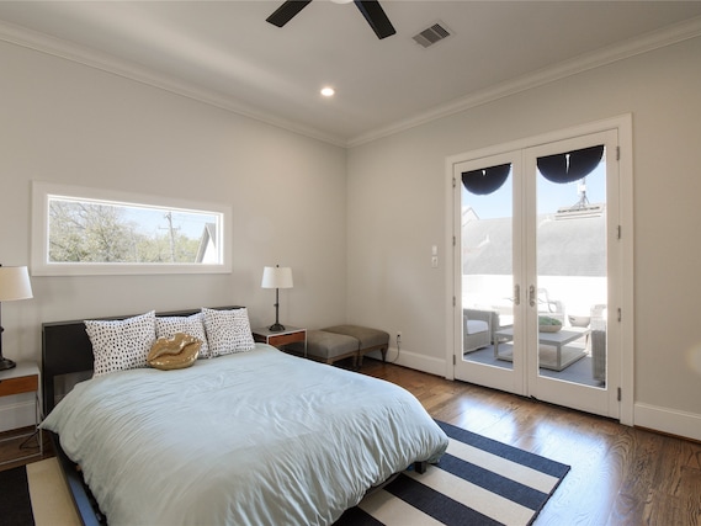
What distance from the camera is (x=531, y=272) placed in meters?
3.48

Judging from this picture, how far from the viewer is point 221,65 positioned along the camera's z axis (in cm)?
323

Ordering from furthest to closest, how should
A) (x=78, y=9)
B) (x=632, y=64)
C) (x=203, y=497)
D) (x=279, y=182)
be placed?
(x=279, y=182)
(x=632, y=64)
(x=78, y=9)
(x=203, y=497)

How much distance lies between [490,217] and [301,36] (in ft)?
8.13

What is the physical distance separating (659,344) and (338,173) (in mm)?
3970

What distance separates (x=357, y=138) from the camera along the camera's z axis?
199 inches

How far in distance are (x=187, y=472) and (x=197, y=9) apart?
2.89 metres

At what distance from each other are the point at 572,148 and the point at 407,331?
261cm

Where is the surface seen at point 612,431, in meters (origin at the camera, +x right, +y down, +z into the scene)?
(2.04, 1.31, 2.83)

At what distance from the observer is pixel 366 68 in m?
3.30

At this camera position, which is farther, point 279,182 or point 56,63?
point 279,182

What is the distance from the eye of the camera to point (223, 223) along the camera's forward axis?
12.8ft

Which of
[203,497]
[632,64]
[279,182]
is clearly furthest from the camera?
[279,182]

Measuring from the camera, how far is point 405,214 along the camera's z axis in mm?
4525

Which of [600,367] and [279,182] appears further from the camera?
[279,182]

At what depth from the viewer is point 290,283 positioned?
4016 mm

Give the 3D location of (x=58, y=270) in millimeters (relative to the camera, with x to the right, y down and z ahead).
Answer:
(-2398, 59, 2876)

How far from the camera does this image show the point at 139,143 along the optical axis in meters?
3.32

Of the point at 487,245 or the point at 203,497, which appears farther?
the point at 487,245

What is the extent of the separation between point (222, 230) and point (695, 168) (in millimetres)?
4153

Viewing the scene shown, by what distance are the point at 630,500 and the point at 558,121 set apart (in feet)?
9.72

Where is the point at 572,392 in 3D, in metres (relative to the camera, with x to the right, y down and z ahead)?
(1.97, 1.15, 3.23)

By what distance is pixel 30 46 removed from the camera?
2759 millimetres
